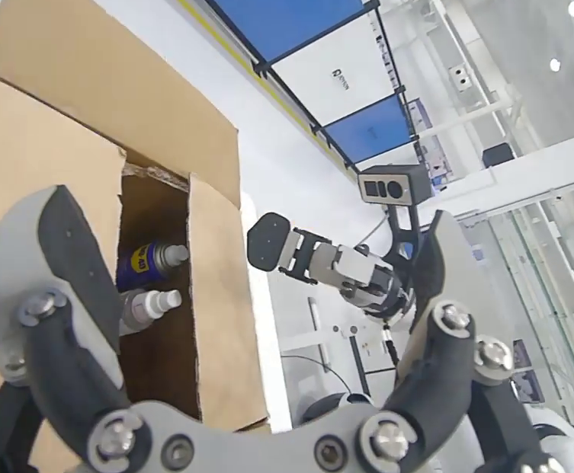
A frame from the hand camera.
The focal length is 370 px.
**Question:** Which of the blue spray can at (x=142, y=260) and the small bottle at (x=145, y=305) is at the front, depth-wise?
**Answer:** The small bottle.

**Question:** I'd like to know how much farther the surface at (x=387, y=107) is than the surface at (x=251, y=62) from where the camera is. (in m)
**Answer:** 1.23 metres.

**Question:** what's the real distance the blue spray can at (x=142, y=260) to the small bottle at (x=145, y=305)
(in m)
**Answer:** 0.08 metres.

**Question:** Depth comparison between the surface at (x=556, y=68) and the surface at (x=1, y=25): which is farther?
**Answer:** The surface at (x=556, y=68).

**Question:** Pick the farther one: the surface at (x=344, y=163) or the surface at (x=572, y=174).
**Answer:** The surface at (x=572, y=174).

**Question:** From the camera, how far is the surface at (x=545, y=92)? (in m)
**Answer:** 7.66 metres.

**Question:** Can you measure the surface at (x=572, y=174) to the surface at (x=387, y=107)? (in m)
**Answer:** 4.40 metres.

